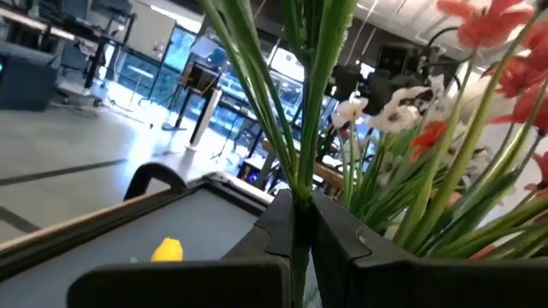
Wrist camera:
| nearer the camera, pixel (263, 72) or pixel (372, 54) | Pixel (263, 72) |
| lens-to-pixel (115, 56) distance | 4.34 meters |
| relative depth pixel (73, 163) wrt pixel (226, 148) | -2.18 meters |
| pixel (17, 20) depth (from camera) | 2.37 meters |
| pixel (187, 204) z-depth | 0.53 meters |
